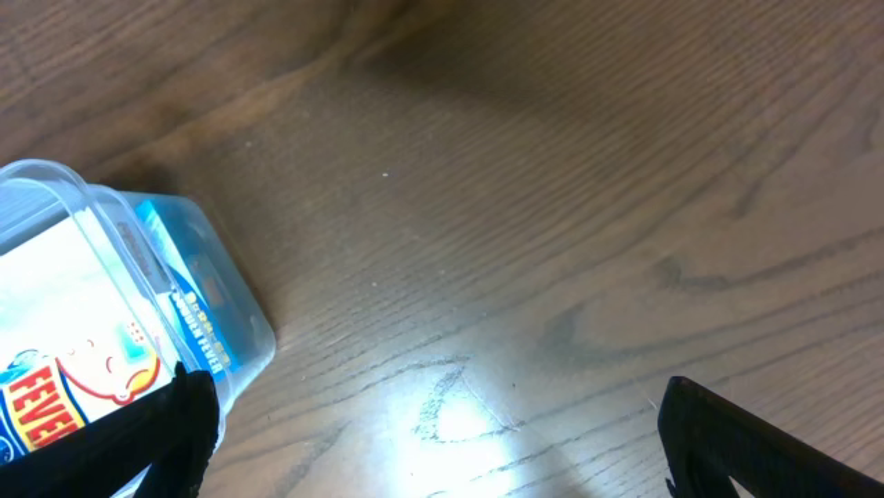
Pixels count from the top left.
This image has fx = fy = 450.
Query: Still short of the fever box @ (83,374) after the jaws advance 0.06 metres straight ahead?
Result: Yes
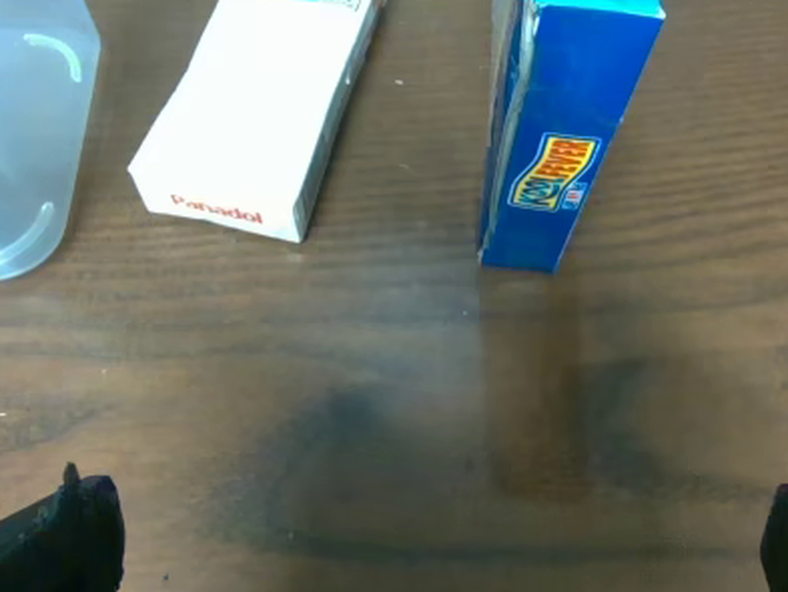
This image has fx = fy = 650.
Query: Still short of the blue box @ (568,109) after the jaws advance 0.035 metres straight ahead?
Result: Yes
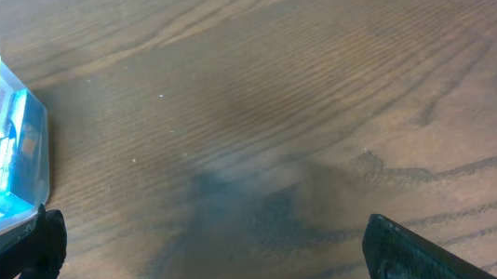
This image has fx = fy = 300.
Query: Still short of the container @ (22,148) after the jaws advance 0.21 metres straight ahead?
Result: No
